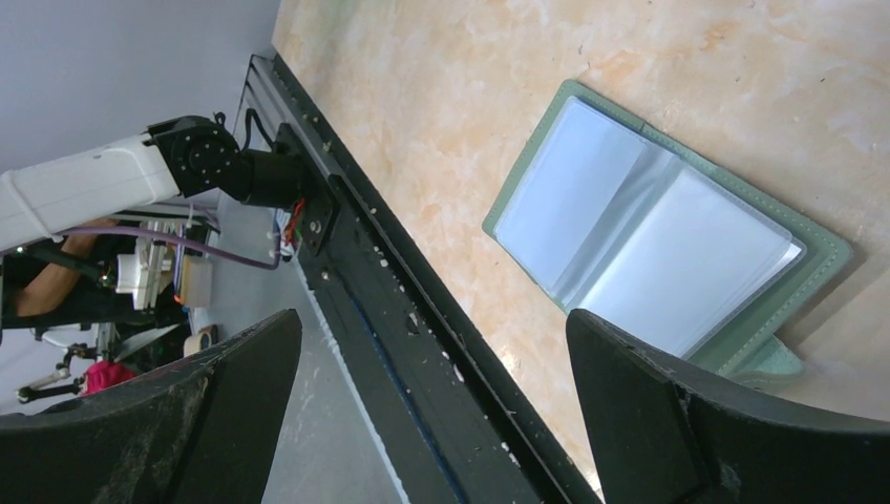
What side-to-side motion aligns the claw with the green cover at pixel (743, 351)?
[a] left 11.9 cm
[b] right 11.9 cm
[b]

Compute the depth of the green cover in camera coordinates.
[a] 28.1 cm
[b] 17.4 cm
[b]

